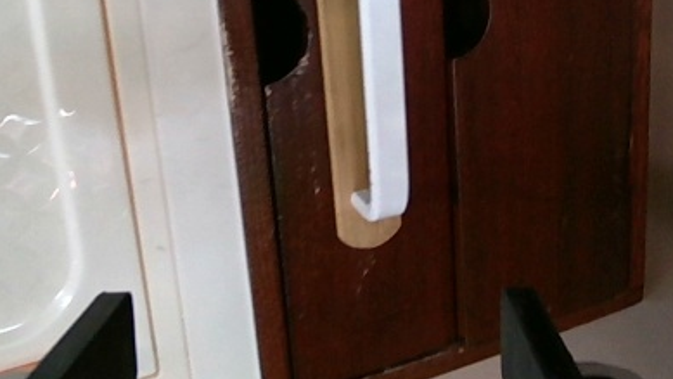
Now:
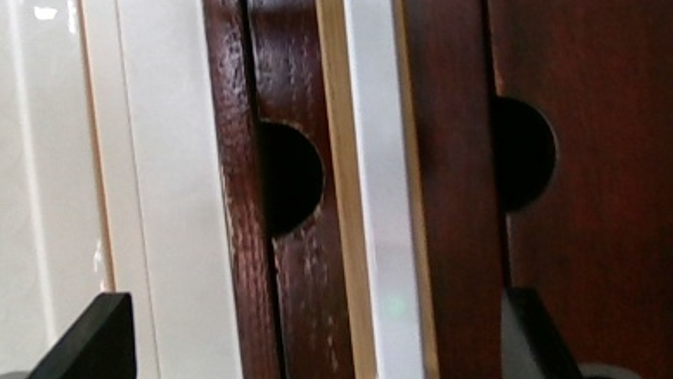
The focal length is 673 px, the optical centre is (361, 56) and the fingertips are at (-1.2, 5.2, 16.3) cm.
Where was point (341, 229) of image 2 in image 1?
[325, 75]
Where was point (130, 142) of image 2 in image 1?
[136, 4]
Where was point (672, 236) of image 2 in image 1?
[566, 75]
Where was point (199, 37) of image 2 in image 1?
out of view
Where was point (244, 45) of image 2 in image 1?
out of view
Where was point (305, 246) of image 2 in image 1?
[293, 92]
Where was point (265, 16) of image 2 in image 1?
out of view
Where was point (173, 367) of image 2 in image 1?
[179, 200]
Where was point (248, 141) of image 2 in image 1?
out of view
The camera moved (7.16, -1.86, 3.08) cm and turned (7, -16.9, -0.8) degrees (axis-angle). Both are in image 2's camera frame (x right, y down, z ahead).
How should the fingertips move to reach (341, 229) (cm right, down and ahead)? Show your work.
In image 1: (325, 75)
Lens distortion: small
With the camera's turn undone = (325, 75) rotated by (-7, 16.9, 0.8) degrees = (527, 161)
Parallax in x = 527 − 341 = 186 px
Pixels from centre = 527 − 361 = 166 px
Depth = (focal length × move right − pixels from centre × move ahead) / parallax = (673 × 7.16 − 166 × 3.08) / 186 = (4818.68 − 511.28) / 186 = 4307.4 / 186 = 23.2 cm
Right of the camera = (x − centre x) × depth / focal length = (341 − 361) × 23.2 / 673 = -0.7 cm
Down from the camera = (y − centre y) × depth / focal length = (229 − 56) × 23.2 / 673 = 6.0 cm
Offset = (right, down, depth) − fingertips = (-0.7, 6.0, 23.2) − (-1.2, 5.2, 16.3) = (0.5, 0.8, 6.9) cm
Between the fingers? no
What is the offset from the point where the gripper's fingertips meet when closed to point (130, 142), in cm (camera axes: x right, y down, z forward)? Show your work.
In image 1: (136, 4)
Lens distortion: small
With the camera's turn undone = (136, 4) rotated by (-7, 16.9, 0.8) degrees = (343, 86)
Parallax in x = 343 − 130 = 213 px
Pixels from centre = 343 − 361 = -18 px
Depth = (focal length × move right − pixels from centre × move ahead) / parallax = (673 × 7.16 − (-18) × 3.08) / 213 = (4818.68 − (-55.44)) / 213 = 4874.12 / 213 = 22.9 cm
Right of the camera = (x − centre x) × depth / focal length = (130 − 361) × 22.9 / 673 = -7.9 cm
Down from the camera = (y − centre y) × depth / focal length = (142 − 56) × 22.9 / 673 = 2.9 cm
Offset = (right, down, depth) − fingertips = (-7.9, 2.9, 22.9) − (-1.2, 5.2, 16.3) = (-6.7, -2.3, 6.6) cm
Between the fingers? no
